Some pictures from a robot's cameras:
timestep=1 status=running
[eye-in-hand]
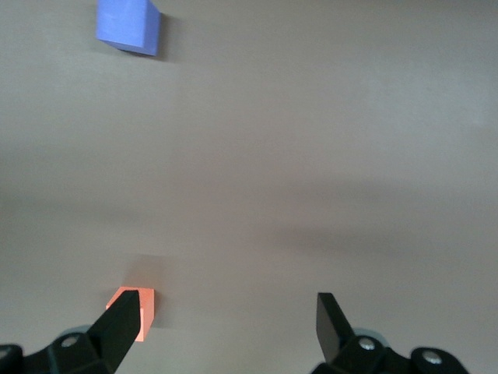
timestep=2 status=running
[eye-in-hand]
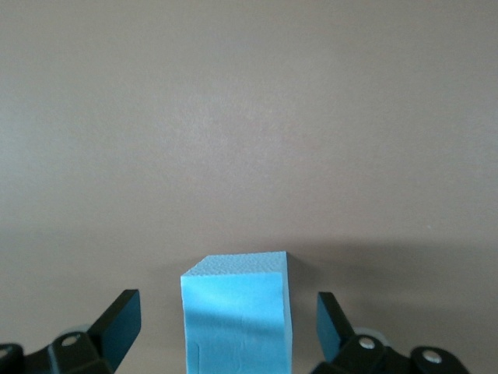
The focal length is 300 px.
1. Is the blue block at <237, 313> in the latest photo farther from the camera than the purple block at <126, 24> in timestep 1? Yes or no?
No
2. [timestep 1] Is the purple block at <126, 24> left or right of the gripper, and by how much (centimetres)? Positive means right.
-14.7
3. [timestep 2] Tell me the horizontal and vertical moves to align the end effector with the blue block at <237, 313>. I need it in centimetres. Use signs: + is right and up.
0.4, -0.2
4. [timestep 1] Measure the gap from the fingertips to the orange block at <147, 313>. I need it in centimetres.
41.4
